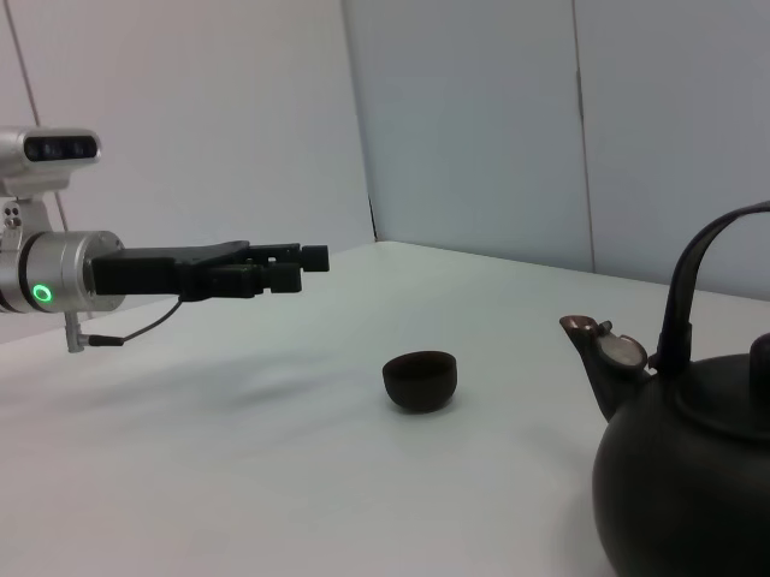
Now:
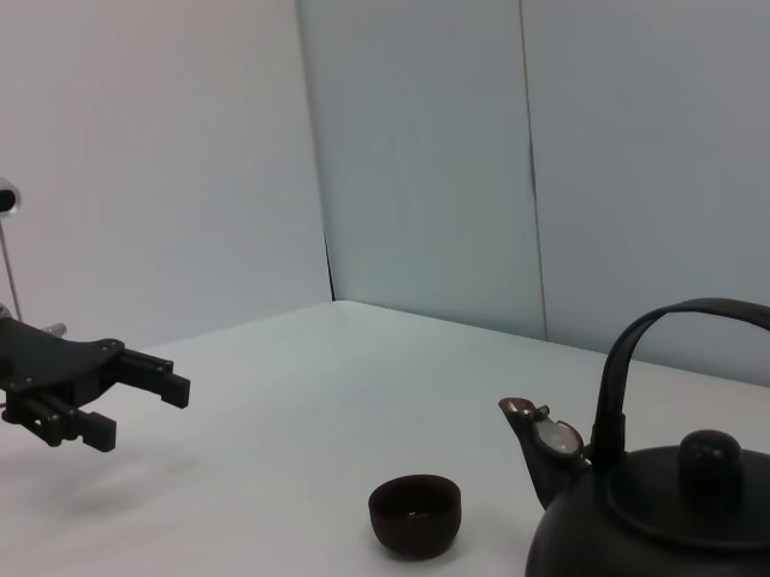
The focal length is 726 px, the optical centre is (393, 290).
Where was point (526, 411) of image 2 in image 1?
[588, 327]
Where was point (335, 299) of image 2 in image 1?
[378, 240]
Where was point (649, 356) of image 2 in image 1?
[700, 284]
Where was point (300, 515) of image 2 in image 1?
[360, 437]
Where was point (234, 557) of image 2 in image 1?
[300, 475]
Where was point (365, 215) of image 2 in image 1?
[406, 153]
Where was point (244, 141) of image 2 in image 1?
[284, 80]
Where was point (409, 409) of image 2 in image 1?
[459, 340]
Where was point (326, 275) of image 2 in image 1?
[368, 217]
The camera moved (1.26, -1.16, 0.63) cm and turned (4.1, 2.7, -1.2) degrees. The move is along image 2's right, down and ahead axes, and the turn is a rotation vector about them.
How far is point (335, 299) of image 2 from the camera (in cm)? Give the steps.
Same point in image 1: (378, 240)
Lens distortion: small
With the camera's turn undone = (378, 240) rotated by (-4.1, -2.7, 1.2) degrees = (344, 291)
Shift in x = 344 - 335 = 9 px, too small to triangulate
Depth ≈ 106.3 cm
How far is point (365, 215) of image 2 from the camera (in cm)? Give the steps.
Same point in image 1: (406, 153)
Lens distortion: small
With the camera's turn undone = (406, 153) rotated by (-4.1, -2.7, 1.2) degrees = (374, 206)
Shift in x = 374 - 365 = 9 px, too small to triangulate
Depth ≈ 96.6 cm
